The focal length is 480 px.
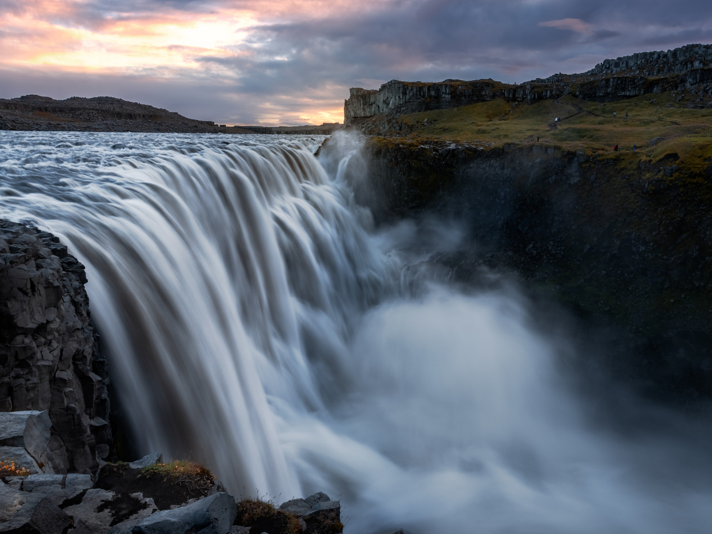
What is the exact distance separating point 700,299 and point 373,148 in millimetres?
22216

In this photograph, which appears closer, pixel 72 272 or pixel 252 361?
pixel 72 272

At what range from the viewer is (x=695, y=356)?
66.7 feet

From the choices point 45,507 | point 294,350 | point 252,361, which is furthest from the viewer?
point 294,350

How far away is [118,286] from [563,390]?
777 inches

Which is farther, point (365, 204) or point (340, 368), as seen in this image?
point (365, 204)

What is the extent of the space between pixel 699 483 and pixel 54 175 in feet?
86.8

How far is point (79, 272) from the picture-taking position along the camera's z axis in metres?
11.0

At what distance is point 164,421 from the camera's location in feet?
37.1

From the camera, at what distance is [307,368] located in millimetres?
19140

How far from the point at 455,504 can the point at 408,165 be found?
79.2 ft

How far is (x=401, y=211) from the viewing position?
109ft

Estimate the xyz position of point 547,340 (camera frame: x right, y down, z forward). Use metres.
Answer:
(10.12, 3.86, 24.57)

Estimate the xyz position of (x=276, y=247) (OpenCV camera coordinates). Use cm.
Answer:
(-358, -87, 2278)

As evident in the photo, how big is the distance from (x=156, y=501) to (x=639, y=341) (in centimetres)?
2222

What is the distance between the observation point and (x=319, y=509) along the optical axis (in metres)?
8.11

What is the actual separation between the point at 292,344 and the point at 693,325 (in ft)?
58.4

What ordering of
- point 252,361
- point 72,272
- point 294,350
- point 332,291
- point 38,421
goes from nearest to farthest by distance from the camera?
point 38,421 → point 72,272 → point 252,361 → point 294,350 → point 332,291

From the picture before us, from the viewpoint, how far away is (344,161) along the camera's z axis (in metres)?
36.1

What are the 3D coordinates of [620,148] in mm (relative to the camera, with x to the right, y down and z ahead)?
(16254, -7237, 28693)

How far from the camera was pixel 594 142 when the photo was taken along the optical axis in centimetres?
3387

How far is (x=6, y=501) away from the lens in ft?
16.8

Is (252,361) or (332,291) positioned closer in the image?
(252,361)
